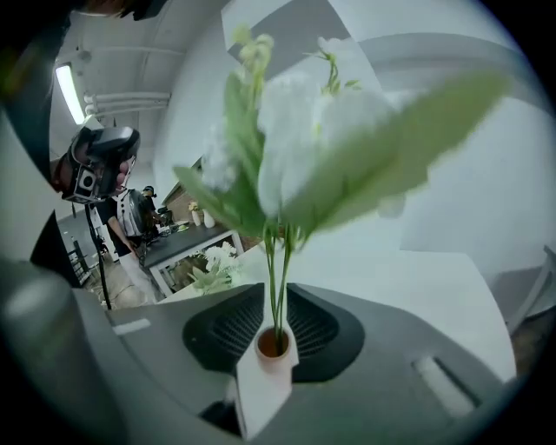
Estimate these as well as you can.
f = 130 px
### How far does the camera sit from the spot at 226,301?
Looking through the camera, the spot at 226,301 is about 7.0 cm away.

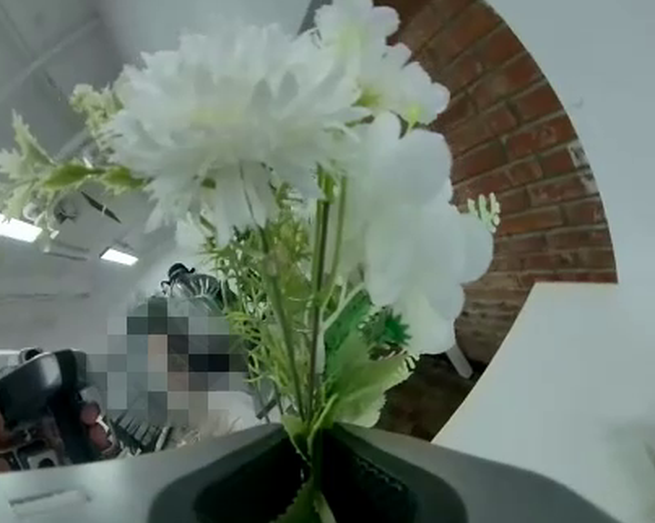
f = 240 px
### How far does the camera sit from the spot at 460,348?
Looking through the camera, the spot at 460,348 is about 113.4 cm away.

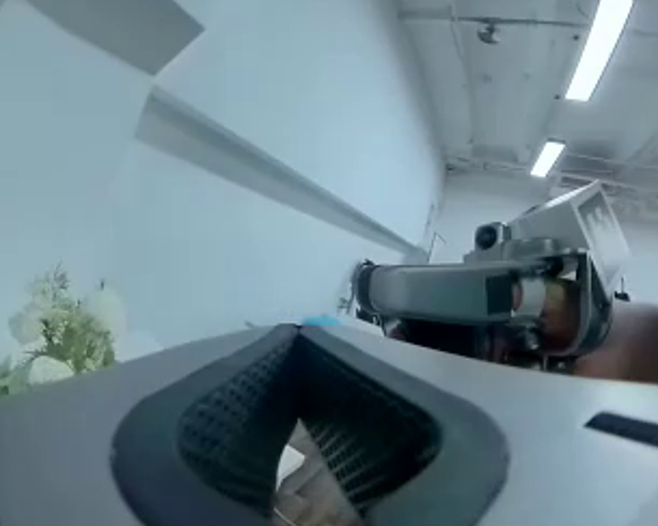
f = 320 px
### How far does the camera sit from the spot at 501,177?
Looking through the camera, the spot at 501,177 is about 501.4 cm away.

